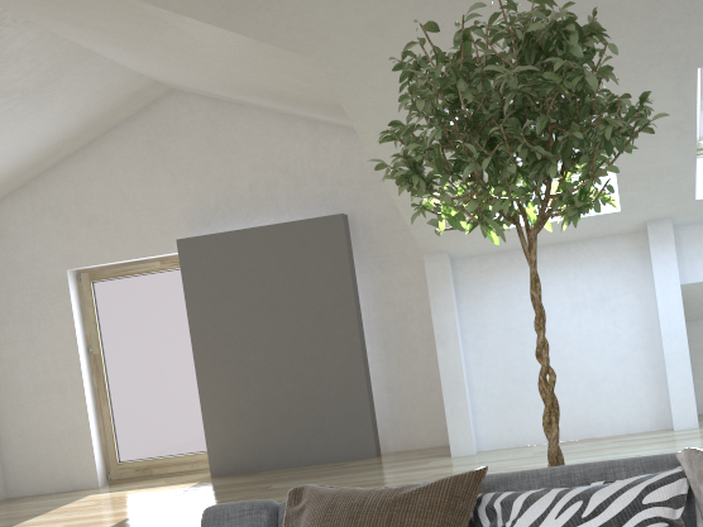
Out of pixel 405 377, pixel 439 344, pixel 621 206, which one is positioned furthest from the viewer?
pixel 405 377

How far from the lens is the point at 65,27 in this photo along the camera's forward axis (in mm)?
8362

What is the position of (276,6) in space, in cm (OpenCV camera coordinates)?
(-41, -141, 642)

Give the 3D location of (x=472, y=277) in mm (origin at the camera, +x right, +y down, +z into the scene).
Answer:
(1020, 118, 9460)

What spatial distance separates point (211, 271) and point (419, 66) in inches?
291

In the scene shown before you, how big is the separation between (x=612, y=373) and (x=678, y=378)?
0.56m

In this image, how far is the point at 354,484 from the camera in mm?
8429

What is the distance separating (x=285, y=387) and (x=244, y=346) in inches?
21.0

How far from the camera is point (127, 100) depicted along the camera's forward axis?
35.3 ft

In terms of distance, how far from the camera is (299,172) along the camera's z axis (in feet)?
35.3

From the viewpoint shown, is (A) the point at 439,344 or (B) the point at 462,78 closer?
(B) the point at 462,78

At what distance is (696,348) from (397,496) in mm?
7665

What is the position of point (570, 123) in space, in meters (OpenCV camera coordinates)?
(0.61, -0.39, 3.12)

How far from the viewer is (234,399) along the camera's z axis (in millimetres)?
10501

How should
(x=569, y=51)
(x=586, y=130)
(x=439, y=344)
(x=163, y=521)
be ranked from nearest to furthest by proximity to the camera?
(x=569, y=51) < (x=586, y=130) < (x=163, y=521) < (x=439, y=344)

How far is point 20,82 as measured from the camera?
9377 mm

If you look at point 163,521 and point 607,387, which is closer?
point 163,521

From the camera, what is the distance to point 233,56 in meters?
7.64

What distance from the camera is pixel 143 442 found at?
11.3 metres

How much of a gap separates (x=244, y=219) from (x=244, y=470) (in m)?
2.38

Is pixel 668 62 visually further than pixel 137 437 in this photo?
No

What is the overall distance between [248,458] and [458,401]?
2.28 metres

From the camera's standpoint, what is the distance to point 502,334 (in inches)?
369
